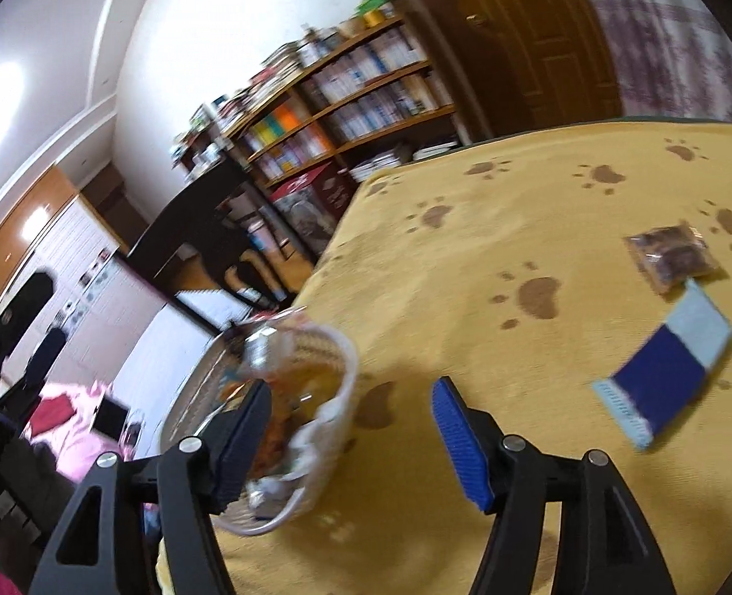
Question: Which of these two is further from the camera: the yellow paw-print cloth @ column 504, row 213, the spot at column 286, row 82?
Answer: spot at column 286, row 82

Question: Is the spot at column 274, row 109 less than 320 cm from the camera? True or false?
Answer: true

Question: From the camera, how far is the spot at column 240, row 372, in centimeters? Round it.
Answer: 26

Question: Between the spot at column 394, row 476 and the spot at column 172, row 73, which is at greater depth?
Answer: spot at column 172, row 73

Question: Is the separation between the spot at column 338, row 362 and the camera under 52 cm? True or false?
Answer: true

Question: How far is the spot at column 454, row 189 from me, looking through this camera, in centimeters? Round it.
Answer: 37

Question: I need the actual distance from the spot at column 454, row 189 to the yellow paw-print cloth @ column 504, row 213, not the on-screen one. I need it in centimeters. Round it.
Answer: 9

